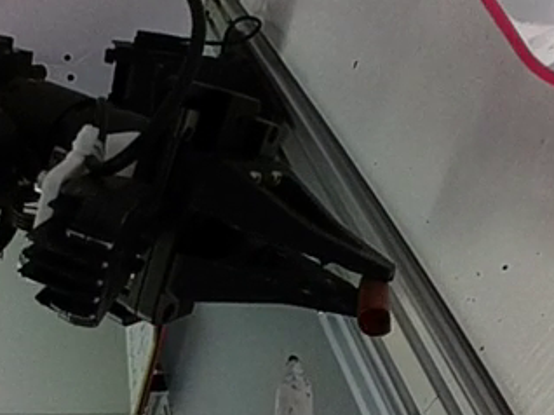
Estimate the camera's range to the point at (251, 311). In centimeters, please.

That's 57.8 centimeters.

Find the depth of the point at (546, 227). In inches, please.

The depth is 10.6 inches.

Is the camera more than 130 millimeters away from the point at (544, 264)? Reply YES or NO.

YES

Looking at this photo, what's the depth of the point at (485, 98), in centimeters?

About 31.6 centimeters.

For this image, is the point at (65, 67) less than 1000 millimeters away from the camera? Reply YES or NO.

YES

